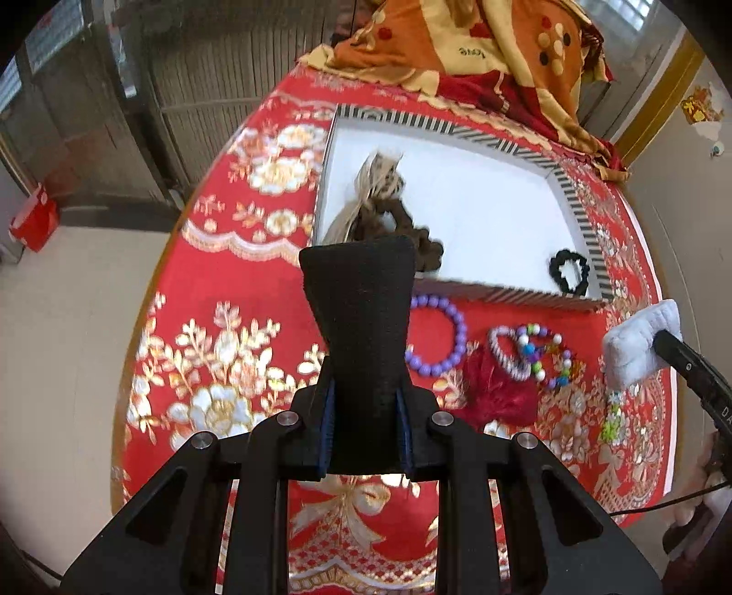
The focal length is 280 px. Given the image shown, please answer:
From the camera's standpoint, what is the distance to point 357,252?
11.1 centimetres

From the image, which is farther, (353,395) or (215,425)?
(215,425)

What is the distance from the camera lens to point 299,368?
199 millimetres

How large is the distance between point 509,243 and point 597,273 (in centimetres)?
13.0

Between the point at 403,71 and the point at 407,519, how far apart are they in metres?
0.613

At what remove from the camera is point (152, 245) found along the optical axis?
1.083 m

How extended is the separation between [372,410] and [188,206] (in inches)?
10.14

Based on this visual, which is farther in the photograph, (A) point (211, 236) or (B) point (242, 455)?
(A) point (211, 236)

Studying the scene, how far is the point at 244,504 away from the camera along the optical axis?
46 millimetres

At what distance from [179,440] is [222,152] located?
0.293 meters

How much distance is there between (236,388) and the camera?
0.187 metres

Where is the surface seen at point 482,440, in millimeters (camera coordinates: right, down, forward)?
(36, 42, 71)

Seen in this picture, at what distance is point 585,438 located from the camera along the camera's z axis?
0.199m

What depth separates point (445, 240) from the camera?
258 mm

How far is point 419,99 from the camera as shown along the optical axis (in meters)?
0.375

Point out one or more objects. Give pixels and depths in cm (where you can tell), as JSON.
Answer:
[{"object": "pink-white bracelet", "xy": [501, 353]}, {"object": "multicoloured bead bracelet", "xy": [531, 353]}, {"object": "green trinket", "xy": [611, 426]}, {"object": "black scrunchie", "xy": [556, 266], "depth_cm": 26.1}, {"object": "purple bead bracelet", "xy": [460, 325]}, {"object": "striped-rim white tray", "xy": [572, 192], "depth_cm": 29.2}]

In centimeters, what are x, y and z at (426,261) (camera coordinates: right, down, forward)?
(5.3, -3.2, 22.9)

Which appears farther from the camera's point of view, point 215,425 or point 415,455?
point 215,425
